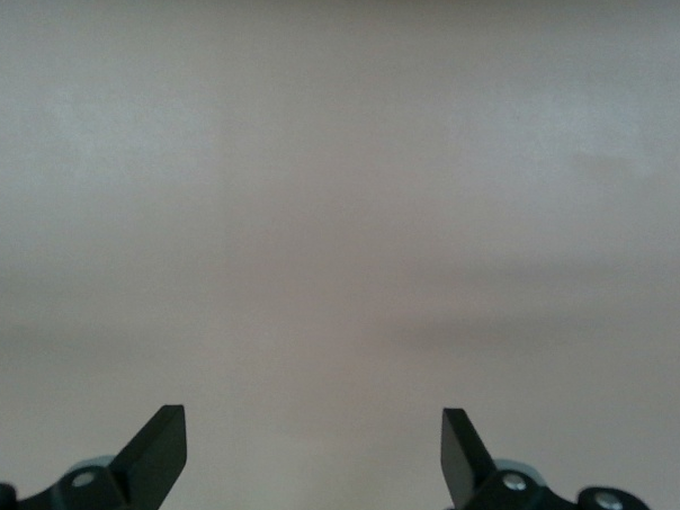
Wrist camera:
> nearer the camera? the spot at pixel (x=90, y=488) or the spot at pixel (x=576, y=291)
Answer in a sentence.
The spot at pixel (x=90, y=488) is in front.
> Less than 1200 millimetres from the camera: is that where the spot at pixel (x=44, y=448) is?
yep
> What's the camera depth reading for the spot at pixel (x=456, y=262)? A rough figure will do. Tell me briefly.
Approximately 593 millimetres.
